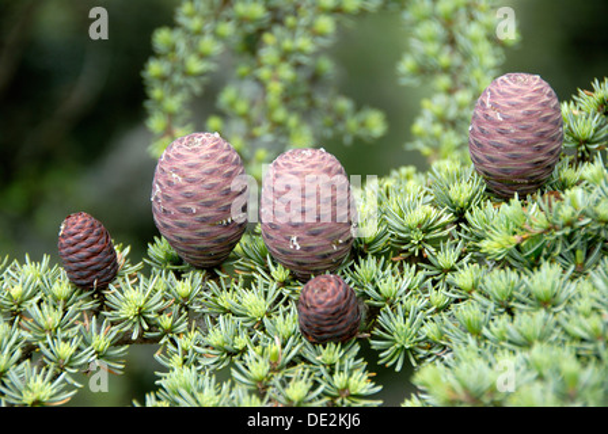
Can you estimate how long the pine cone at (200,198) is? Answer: 83 millimeters
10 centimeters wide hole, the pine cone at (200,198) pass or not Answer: Yep
